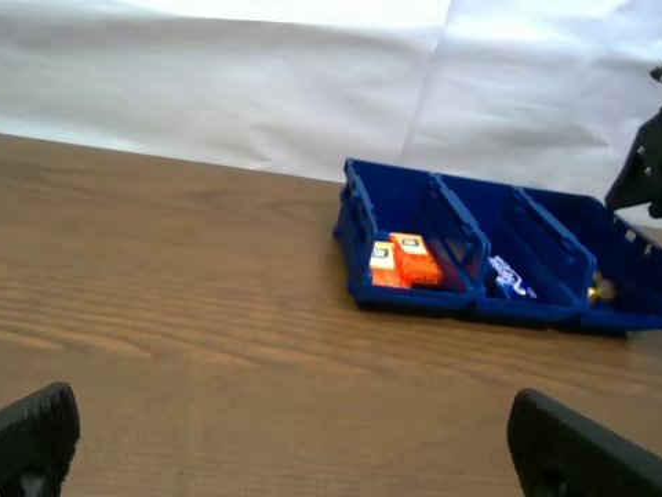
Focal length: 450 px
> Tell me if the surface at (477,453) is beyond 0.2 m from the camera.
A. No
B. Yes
B
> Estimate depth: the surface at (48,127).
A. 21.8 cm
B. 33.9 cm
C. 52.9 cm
C
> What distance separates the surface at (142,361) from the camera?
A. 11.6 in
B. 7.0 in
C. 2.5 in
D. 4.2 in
A
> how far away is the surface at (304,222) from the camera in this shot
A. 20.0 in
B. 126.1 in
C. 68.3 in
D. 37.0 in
A
